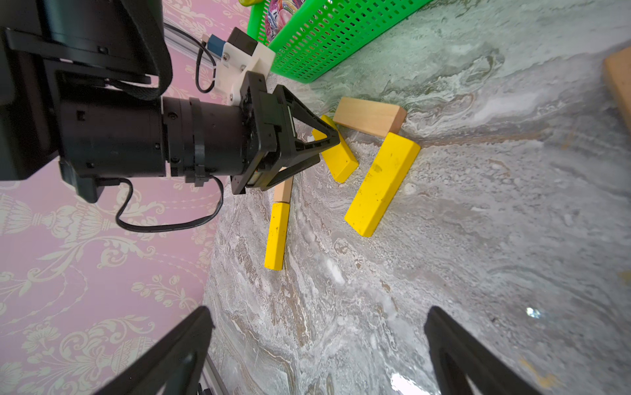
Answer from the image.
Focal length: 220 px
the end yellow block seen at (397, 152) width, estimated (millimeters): 31
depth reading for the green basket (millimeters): 240
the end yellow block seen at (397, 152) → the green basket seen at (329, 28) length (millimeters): 152
